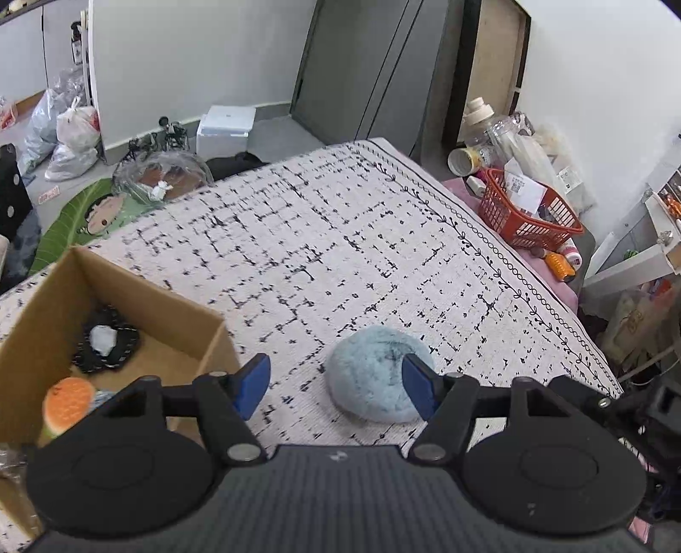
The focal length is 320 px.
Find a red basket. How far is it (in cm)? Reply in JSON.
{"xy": [523, 231], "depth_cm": 43.8}
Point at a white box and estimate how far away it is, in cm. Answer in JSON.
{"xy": [225, 127], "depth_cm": 97.6}
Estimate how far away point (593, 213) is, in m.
0.646
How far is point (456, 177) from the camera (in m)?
0.601
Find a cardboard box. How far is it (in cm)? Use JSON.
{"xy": [185, 340], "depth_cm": 22.1}
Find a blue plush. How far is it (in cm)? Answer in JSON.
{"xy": [362, 373], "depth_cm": 22.0}
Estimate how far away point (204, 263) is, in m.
0.298
